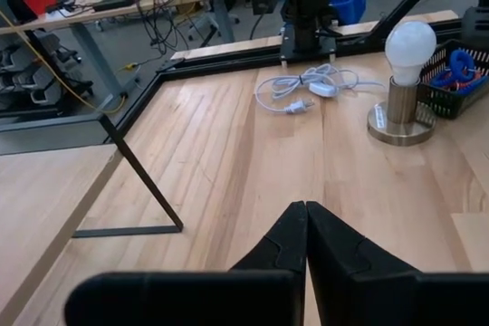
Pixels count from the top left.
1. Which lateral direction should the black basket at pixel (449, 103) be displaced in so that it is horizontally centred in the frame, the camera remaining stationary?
left
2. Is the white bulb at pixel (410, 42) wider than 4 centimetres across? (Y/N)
Y
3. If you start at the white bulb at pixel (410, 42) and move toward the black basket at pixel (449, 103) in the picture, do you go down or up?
down
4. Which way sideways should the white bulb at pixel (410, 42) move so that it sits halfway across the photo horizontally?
left
